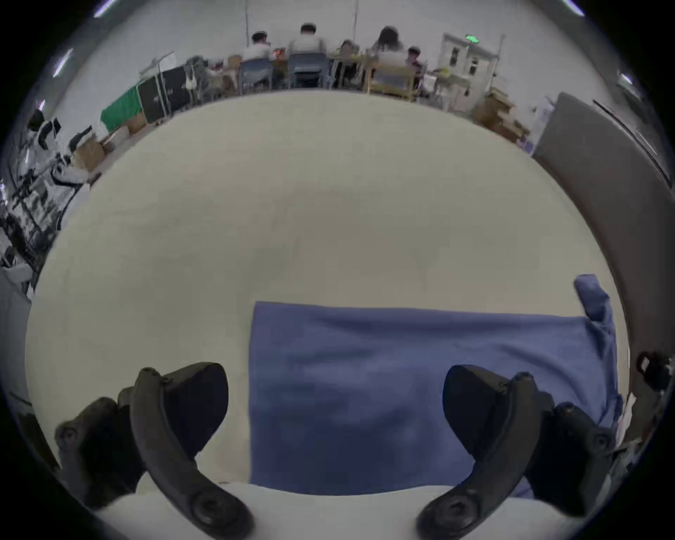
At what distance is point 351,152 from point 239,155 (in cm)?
17.1

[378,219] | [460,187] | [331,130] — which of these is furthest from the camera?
[331,130]

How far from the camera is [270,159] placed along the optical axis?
0.793 feet

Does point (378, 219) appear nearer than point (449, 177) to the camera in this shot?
Yes

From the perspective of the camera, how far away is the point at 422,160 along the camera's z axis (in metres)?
0.263

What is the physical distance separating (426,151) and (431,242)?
0.214m

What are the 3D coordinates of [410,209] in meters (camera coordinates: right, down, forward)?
(0.080, -0.067, 0.201)

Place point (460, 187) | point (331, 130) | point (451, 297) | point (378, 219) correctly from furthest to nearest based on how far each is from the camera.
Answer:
point (331, 130) > point (460, 187) > point (378, 219) > point (451, 297)

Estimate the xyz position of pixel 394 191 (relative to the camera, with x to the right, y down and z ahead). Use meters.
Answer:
(0.067, -0.093, 0.215)

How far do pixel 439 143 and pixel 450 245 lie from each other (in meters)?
0.281

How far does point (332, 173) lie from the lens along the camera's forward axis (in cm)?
22.5

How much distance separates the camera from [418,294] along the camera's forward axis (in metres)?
0.153

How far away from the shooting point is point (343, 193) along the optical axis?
0.681 ft

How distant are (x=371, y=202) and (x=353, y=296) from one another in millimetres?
108

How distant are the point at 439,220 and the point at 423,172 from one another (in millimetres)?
97

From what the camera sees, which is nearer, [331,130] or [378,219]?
[378,219]

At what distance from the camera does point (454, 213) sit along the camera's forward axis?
0.670 ft

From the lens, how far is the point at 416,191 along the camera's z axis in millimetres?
219

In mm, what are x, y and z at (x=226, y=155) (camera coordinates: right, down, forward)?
(-178, -185, 254)

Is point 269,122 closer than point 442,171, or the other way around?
point 442,171

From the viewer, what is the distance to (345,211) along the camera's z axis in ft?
0.632

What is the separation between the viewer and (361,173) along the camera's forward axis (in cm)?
22.9

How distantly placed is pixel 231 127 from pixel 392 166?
365 millimetres
